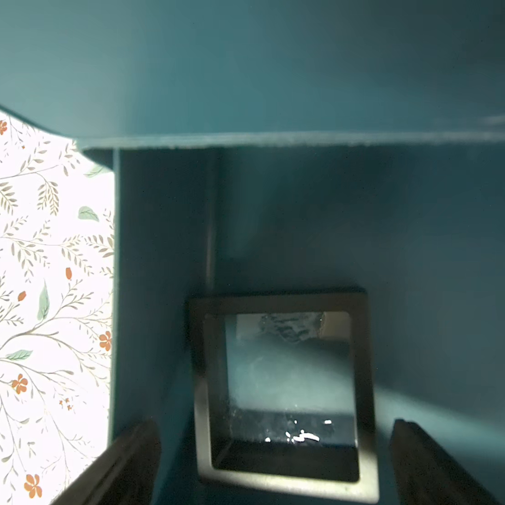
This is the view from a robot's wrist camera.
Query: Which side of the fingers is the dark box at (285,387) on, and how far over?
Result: right 0.4 centimeters
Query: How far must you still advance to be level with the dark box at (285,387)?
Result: 3.3 centimeters
